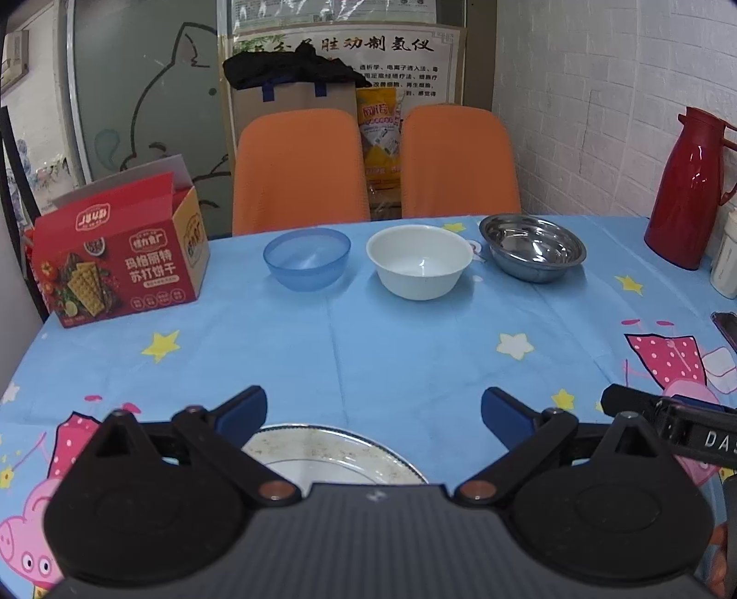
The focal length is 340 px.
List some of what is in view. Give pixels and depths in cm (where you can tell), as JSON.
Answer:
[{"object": "white bowl", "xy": [419, 261], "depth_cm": 40.6}, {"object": "blue plastic bowl", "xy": [306, 257], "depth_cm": 41.3}, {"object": "red cracker box", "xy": [122, 257], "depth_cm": 30.0}, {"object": "red thermos", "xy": [688, 189]}, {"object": "steel bowl", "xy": [531, 246], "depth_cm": 42.5}]

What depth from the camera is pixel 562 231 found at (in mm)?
415

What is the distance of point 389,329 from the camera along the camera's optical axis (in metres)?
0.33

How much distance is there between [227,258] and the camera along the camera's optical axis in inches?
17.27

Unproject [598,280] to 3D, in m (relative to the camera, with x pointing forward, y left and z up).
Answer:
(0.395, -0.293, 0.035)

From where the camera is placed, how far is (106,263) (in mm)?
296

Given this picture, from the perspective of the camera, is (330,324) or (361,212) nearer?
(330,324)

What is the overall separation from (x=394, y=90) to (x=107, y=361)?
4.179 feet

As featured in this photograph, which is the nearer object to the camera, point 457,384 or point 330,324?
point 457,384

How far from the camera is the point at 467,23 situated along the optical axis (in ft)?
3.17

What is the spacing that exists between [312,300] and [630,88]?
853 mm

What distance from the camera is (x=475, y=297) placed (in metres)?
0.37

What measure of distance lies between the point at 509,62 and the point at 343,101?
0.65 meters

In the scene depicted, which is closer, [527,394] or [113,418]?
[113,418]

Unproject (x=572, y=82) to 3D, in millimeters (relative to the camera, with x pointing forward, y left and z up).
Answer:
(714, -553, 645)

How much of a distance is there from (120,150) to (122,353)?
1.36 meters

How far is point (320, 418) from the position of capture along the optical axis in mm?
247

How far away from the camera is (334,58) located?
102.5cm
